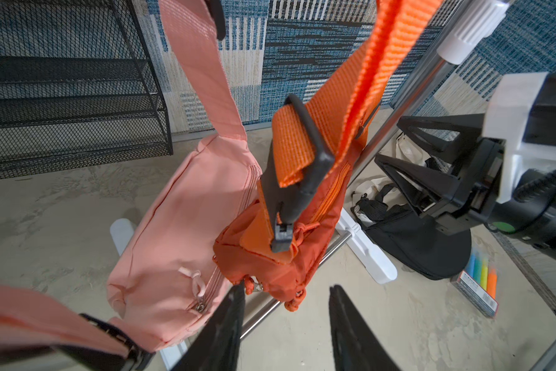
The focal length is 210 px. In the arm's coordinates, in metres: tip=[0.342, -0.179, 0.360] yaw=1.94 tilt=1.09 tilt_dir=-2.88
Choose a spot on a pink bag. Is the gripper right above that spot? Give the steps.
Pink bag: at (168, 287)
Spot straight below the gripper: (251, 325)
Offset right in the picture ≈ -0.104 m
Offset up in the picture ≈ 0.030 m
Picture right, in the arm's axes = (cos(yaw), sin(yaw)) = (cos(1.94), sin(1.94)) = (-0.361, 0.933)
Picture up, in the arm's axes = (-sin(yaw), cos(yaw)) = (-0.933, -0.361)
Move = offset right * picture right + offset up * picture up = -0.104 * (-0.361, 0.933) + 0.030 * (-0.933, -0.361) = (0.010, -0.108) m
Target = tip + move = (0.342, -0.179) + (0.010, -0.108) = (0.352, -0.287) m
Length of the move = sqrt(0.010^2 + (-0.108)^2) = 0.108 m
Lined up (within 0.02 m)? 0.108 >= 0.02, so no
